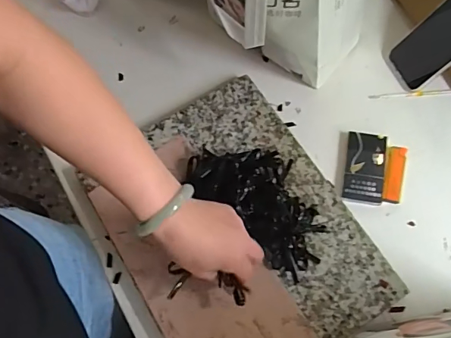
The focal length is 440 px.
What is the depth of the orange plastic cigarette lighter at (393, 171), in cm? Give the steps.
Endpoints: (397, 146), (391, 204)
Actual size: about 7.9 cm
Size in pixels = sqrt((397 - 391)^2 + (204 - 146)^2) = 58 px
Depth = focal length * actual size / size in pixels = 440 * 7.9 / 58 = 59.9 cm
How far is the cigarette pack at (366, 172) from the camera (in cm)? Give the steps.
Endpoints: (368, 133), (361, 203)
Actual size: about 9.6 cm
Size in pixels = sqrt((368 - 361)^2 + (203 - 133)^2) = 70 px
Depth = focal length * actual size / size in pixels = 440 * 9.6 / 70 = 60.3 cm
